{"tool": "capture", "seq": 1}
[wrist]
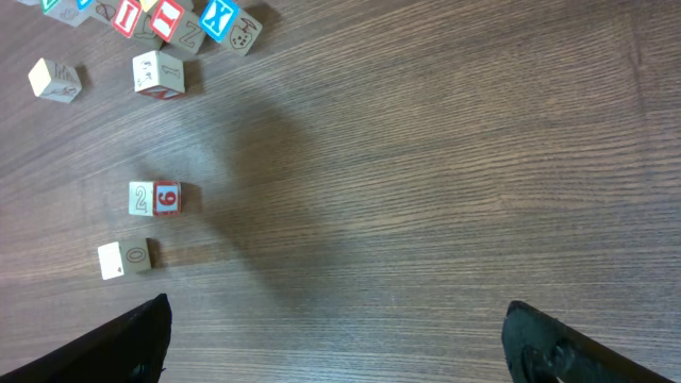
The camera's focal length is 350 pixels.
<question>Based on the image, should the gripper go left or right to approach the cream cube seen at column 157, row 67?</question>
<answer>left</answer>
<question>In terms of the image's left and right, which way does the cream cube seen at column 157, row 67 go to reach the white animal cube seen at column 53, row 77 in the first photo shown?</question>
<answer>left</answer>
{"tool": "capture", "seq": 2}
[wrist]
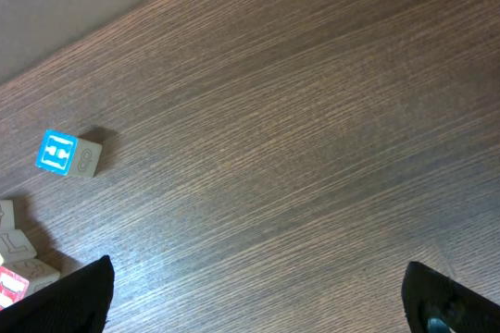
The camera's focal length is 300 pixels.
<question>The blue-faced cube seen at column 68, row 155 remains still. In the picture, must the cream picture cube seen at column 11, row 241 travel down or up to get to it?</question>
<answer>up</answer>
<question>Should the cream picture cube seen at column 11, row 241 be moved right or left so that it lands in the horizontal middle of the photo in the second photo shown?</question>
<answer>right</answer>
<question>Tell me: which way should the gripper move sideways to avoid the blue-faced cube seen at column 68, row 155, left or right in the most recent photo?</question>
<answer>right</answer>
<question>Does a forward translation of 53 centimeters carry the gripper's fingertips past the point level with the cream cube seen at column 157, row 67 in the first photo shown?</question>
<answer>yes</answer>
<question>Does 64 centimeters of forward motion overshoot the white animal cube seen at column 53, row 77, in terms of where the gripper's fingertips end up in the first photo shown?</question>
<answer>yes</answer>
